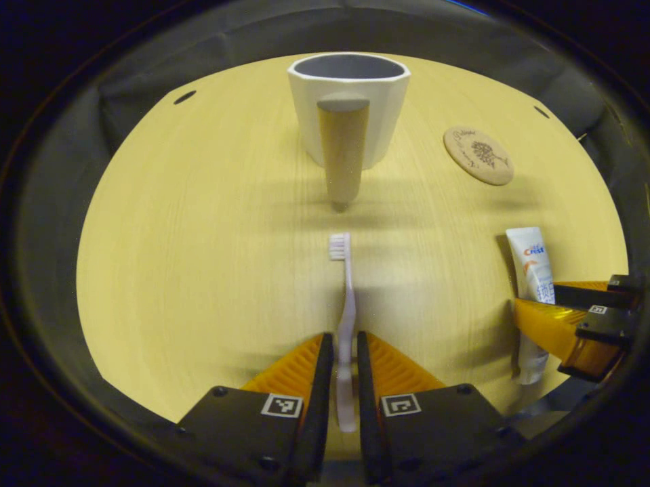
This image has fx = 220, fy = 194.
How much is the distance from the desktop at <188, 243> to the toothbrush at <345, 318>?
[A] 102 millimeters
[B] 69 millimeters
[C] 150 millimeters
C
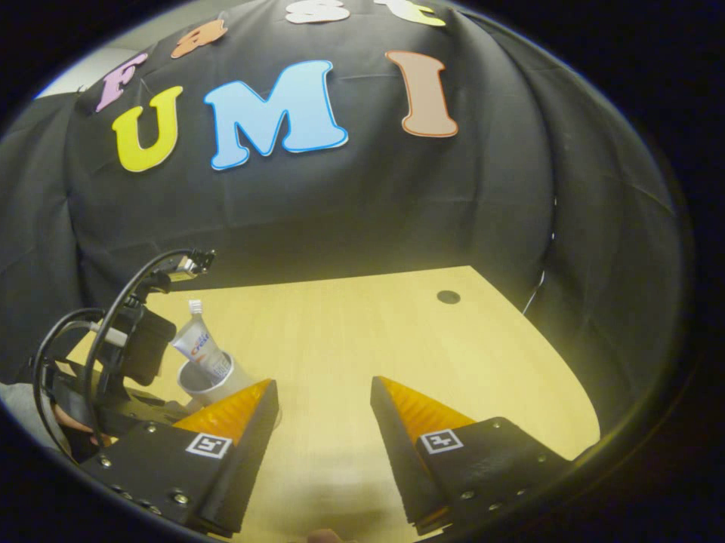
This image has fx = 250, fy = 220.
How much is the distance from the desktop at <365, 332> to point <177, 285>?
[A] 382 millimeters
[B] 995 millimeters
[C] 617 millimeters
C
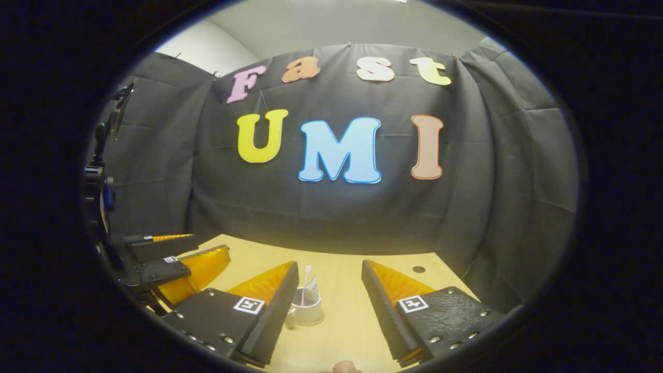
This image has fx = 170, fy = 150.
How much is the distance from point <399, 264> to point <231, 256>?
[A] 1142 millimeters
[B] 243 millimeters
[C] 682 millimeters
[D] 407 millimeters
C
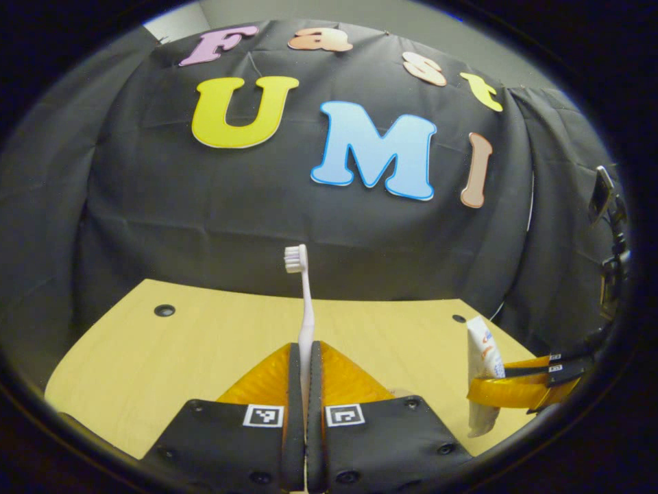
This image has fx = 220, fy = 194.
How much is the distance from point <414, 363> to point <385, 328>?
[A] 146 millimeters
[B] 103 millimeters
A
